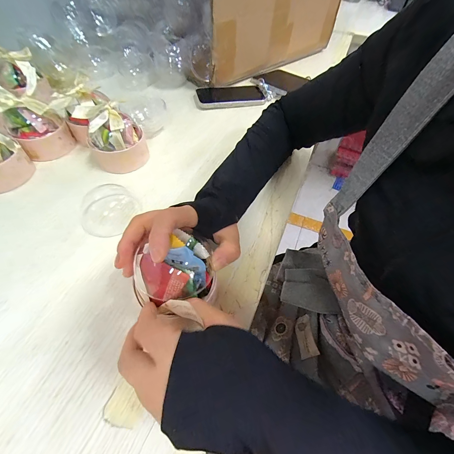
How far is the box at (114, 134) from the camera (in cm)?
37.7
